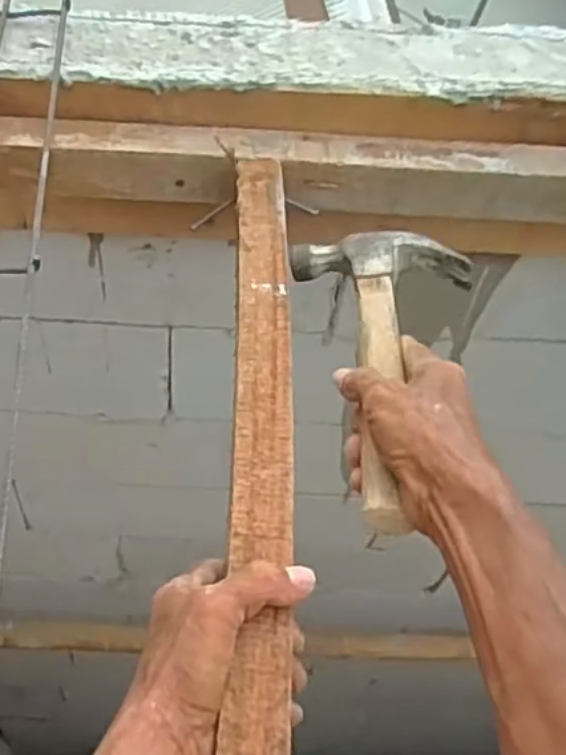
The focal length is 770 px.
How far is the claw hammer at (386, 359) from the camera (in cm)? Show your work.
Opposite edges: (323, 244), (409, 533)
Actual span across the view: about 20.0 cm
Span in the image = sqrt((409 - 323)^2 + (533 - 244)^2) = 302 px
Distance from the camera = focal length * actual span / span in the image = 770 * 20.0 / 302 = 51.0 cm
